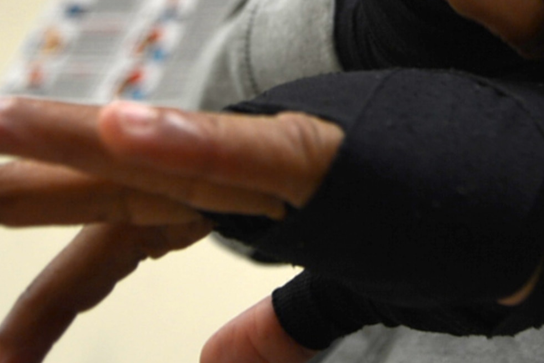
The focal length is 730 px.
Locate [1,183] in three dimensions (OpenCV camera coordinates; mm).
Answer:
(-90, 0, 265)

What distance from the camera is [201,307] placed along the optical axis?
3.08 ft

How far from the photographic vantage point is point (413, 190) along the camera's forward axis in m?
0.26

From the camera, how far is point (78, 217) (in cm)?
27

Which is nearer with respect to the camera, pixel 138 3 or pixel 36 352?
pixel 36 352

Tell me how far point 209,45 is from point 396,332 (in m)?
0.30

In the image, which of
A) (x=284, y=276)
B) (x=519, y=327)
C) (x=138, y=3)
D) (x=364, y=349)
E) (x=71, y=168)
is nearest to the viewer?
(x=71, y=168)

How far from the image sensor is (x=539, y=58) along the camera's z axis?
37 cm

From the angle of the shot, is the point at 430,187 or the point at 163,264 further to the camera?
the point at 163,264

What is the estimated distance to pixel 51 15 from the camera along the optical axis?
1.30m

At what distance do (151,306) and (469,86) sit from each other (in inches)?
28.7

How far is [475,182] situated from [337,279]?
0.07 metres

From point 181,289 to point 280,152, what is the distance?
0.73 m

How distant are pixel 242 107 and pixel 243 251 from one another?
33 cm

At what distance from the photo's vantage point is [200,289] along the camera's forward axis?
949mm

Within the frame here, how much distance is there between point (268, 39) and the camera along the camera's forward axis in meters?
0.56

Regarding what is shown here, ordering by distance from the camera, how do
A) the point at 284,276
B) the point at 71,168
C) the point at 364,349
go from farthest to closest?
the point at 284,276 > the point at 364,349 > the point at 71,168

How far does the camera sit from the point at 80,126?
24cm

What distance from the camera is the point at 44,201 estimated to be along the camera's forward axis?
0.27m

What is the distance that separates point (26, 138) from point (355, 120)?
4.3 inches

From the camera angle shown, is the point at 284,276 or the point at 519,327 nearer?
the point at 519,327

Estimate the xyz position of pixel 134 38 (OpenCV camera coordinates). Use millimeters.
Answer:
(-214, -228, 1180)

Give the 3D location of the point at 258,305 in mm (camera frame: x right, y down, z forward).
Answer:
(-6, 67, 414)
